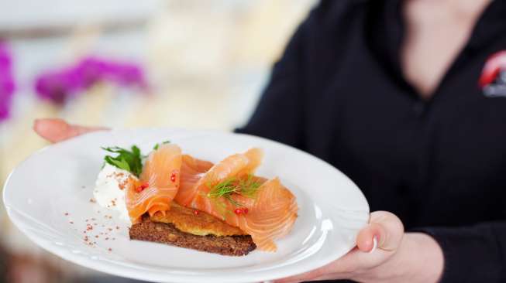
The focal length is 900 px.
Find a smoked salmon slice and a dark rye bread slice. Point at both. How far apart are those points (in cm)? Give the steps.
Smoked salmon slice: pixel (251, 207), depth: about 69.9 cm
Dark rye bread slice: pixel (191, 240), depth: about 67.7 cm
Gap in the image plane: about 5.0 cm
Depth gap = 69.9 - 67.7 = 2.2 cm
Straight-line distance = sqrt(gap in the image plane^2 + depth gap^2) = sqrt(5.0^2 + 2.2^2) = 5.5 cm
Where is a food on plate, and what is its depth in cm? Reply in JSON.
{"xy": [196, 199], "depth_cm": 70.4}
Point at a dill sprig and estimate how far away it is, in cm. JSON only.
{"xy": [235, 188], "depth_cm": 70.2}
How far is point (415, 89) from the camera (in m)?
0.923
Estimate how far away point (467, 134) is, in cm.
86.6
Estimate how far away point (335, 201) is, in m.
0.701
